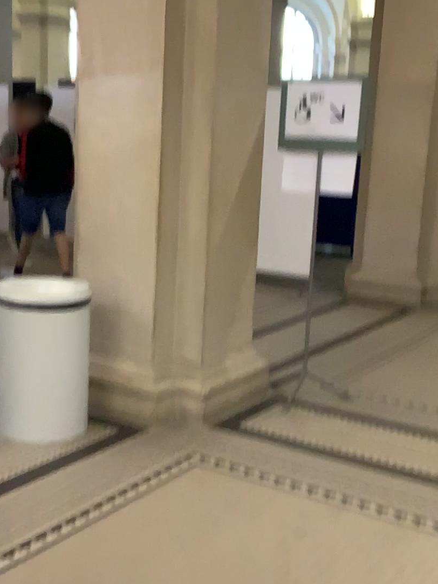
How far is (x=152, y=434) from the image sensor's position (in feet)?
14.2

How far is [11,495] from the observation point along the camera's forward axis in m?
3.55

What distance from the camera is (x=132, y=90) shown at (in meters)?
4.33

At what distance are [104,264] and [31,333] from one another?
687mm

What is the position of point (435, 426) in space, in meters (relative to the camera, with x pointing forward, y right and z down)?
(4.64, 1.16, 0.72)

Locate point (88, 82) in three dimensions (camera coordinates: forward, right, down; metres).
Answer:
(4.49, -0.68, -1.09)

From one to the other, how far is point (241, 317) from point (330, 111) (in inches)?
49.0

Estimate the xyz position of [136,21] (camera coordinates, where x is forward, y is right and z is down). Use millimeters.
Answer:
(4258, -405, -1326)

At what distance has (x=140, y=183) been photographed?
440 centimetres

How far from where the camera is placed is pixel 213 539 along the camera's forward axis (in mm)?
3226

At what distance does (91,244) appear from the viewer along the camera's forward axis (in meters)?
4.58

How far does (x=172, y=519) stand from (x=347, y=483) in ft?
2.87

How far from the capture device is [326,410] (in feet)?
15.8

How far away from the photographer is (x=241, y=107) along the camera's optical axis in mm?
4476

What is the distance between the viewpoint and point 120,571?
2.95 metres

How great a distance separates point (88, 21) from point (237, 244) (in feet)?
4.54
